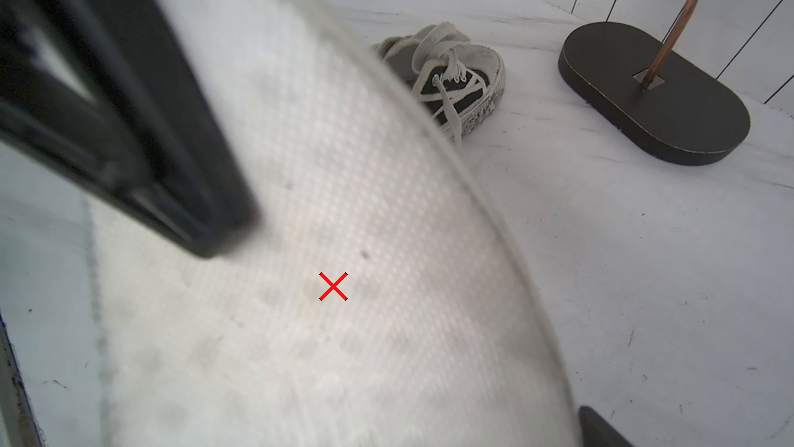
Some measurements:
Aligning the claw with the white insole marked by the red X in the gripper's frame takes 18 mm left and 57 mm up.
